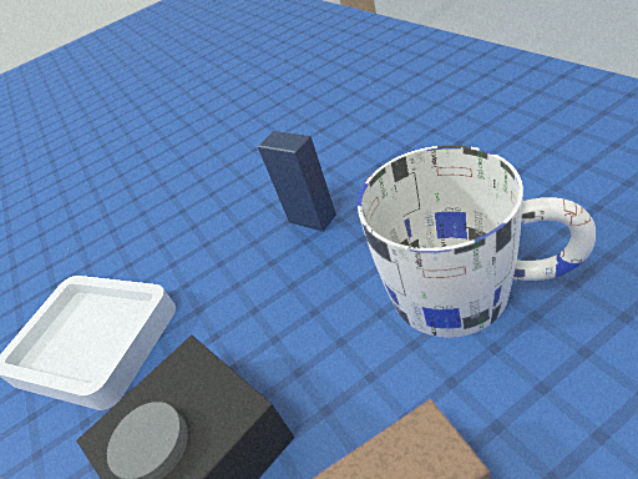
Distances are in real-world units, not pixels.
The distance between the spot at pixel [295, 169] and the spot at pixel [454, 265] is 13 centimetres.
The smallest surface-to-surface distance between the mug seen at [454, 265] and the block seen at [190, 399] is 8 centimetres.
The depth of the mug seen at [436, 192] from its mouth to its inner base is 7 centimetres.
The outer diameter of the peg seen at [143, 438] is 3 centimetres.
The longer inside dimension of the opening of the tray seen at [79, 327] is 8 centimetres.
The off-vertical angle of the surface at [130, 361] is 0°.
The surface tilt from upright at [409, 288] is 4°.
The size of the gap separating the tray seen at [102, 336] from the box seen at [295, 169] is 10 centimetres.
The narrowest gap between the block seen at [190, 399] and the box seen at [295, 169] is 11 centimetres.
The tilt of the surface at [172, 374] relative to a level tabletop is 0°.
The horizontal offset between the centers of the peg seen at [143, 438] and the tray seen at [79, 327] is 12 centimetres.
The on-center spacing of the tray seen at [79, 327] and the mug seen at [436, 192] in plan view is 22 centimetres.
